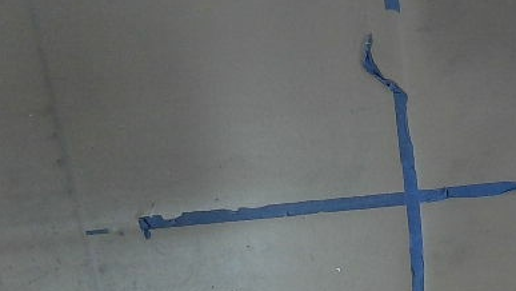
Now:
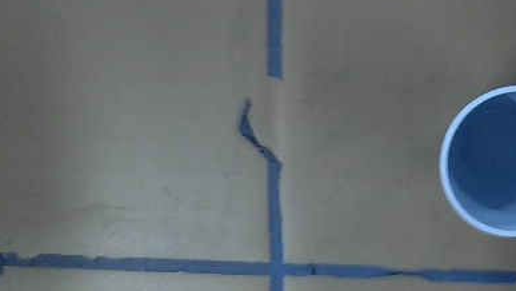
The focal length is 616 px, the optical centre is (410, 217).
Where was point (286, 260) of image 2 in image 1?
[420, 188]
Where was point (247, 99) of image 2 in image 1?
[368, 35]
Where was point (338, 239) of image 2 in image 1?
[467, 160]
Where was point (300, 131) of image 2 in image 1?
[422, 59]
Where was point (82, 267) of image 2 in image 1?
[226, 220]
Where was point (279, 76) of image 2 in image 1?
[396, 8]
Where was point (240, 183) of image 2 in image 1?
[369, 118]
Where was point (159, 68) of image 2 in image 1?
[281, 16]
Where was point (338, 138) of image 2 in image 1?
[459, 61]
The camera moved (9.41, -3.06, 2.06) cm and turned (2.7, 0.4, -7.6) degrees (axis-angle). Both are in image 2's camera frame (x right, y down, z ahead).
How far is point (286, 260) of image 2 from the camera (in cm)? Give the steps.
Same point in image 1: (420, 188)
Lens distortion: small
With the camera's turn undone = (420, 188) rotated by (-2.7, -0.4, 7.6) degrees = (418, 218)
Disparity in x = 418 - 286 = 132 px
Pixels from centre = 418 - 410 = 8 px
Depth = (focal length * move right - pixels from centre * move ahead) / disparity = (616 * 9.41 - 8 * 2.06) / 132 = (5796.56 - 16.48) / 132 = 5780.08 / 132 = 43.8 cm
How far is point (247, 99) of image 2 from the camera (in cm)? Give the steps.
Same point in image 1: (368, 35)
Lens distortion: small
With the camera's turn undone = (368, 35) rotated by (-2.7, -0.4, 7.6) degrees = (386, 62)
Disparity in x = 386 - 247 = 139 px
Pixels from centre = 386 - 410 = -24 px
Depth = (focal length * move right - pixels from centre * move ahead) / disparity = (616 * 9.41 - (-24) * 2.06) / 139 = (5796.56 - (-49.44)) / 139 = 5846 / 139 = 42.1 cm
